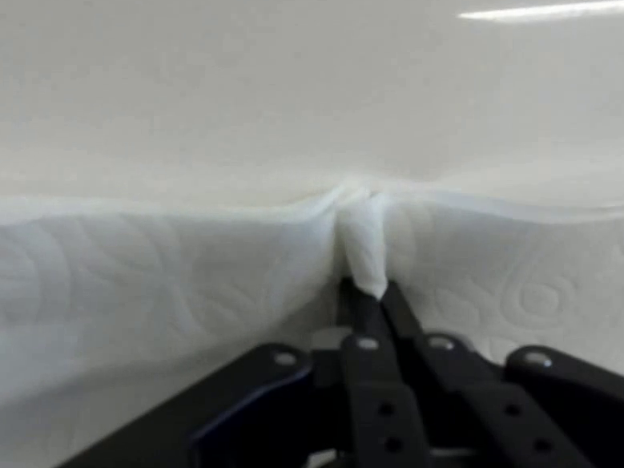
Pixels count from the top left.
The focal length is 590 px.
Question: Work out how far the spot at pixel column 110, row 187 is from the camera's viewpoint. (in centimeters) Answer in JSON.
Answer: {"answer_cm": 13.5}

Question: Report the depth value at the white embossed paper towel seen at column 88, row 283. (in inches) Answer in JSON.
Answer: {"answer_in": 5.5}

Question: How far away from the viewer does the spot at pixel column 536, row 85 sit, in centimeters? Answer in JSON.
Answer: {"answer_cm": 16.3}

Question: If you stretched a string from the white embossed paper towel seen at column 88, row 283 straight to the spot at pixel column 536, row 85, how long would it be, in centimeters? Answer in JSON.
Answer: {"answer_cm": 12.7}

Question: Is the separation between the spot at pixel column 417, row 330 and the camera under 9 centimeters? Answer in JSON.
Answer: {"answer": false}

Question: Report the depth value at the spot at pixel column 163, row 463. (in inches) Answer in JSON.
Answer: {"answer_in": 3.5}

